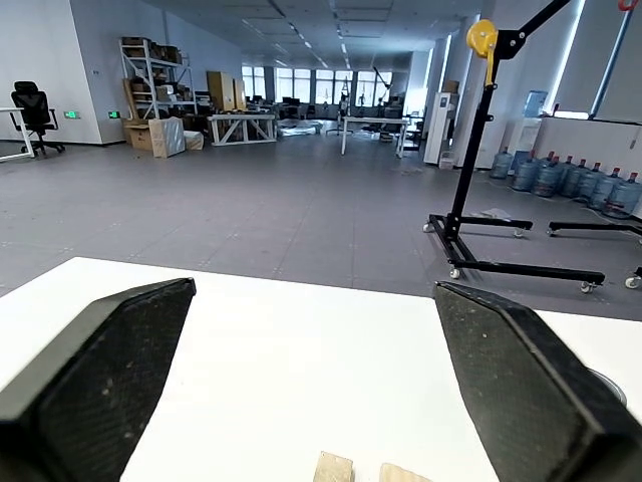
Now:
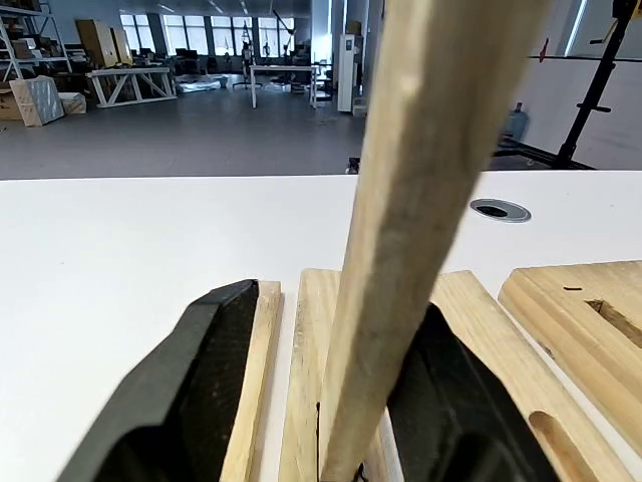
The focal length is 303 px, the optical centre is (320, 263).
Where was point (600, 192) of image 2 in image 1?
out of view
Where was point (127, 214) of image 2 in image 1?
[234, 328]
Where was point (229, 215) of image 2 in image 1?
[314, 344]
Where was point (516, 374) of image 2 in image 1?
out of view
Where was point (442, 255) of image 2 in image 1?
moved
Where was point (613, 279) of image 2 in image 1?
out of view
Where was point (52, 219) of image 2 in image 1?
hidden
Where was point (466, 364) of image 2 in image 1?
on the gripper
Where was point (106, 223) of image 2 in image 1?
[217, 338]
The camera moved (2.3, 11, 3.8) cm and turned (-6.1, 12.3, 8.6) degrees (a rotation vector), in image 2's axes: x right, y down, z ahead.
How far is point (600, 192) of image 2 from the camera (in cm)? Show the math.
Same point in image 1: out of view, so can't triangulate
Depth by eye ~ 38.9 cm
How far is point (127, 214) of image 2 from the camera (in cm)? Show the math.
Same point in image 1: (234, 328)
Lens distortion: small
Corrected for the turn = (234, 328) rotated by (6.1, -12.3, -8.6) degrees = (170, 317)
Disparity in y = 317 - 214 = 103 px
Pixels from centre = 317 - 263 = 54 px
Depth = (focal length * move down - pixels from centre * move ahead) / disparity = (303 * 11 - 54 * 3.8) / 103 = (3333 - 205.2) / 103 = 3127.8 / 103 = 30.4 cm
